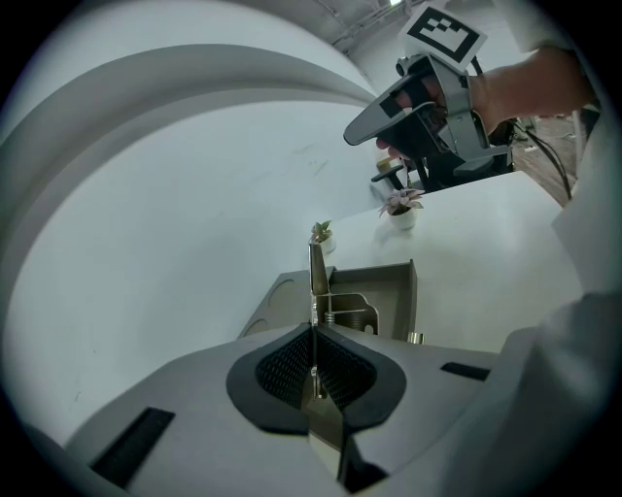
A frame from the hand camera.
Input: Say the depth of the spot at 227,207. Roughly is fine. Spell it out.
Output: Thirteen inches
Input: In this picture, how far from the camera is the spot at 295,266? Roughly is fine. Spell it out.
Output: Seventeen inches
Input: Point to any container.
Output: 399,295
